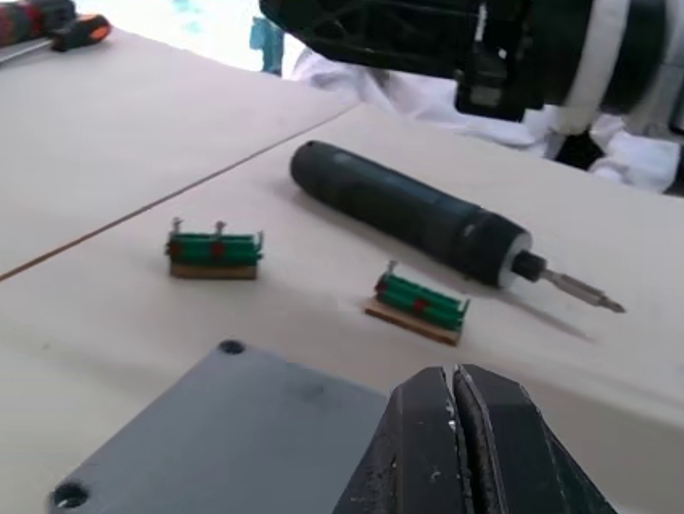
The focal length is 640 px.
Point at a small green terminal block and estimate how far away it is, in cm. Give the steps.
Pixel: (216, 255)
Opposite edges: (166, 247), (261, 254)
Apparent span = sqrt((261 - 166)^2 + (254 - 247)^2) = 95 px
True span: about 4.6 cm
Distance = focal length * true span / apparent span = 640 * 4.6 / 95 = 31.0 cm
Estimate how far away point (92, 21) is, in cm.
59.8
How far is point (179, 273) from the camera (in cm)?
31.4
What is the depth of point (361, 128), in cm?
57.1
